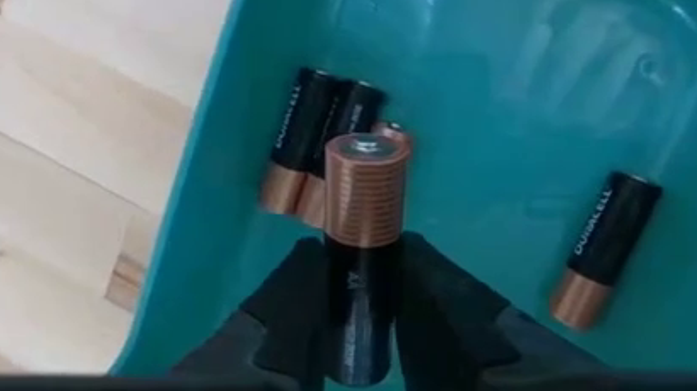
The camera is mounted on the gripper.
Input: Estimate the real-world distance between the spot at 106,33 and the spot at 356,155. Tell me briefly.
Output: ~15 centimeters
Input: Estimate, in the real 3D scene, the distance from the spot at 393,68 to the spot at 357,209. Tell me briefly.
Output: Around 9 centimeters.
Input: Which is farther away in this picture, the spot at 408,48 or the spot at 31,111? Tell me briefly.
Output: It would be the spot at 31,111.
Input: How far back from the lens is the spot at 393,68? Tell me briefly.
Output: 18 centimeters.
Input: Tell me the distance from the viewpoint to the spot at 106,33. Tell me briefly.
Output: 19 centimeters, roughly.
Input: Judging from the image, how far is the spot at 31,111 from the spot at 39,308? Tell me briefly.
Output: Around 8 centimeters, point to point.
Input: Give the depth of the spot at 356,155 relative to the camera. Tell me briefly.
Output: Looks like 9 centimeters.
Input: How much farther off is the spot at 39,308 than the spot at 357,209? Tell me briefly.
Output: My estimate is 13 centimeters.
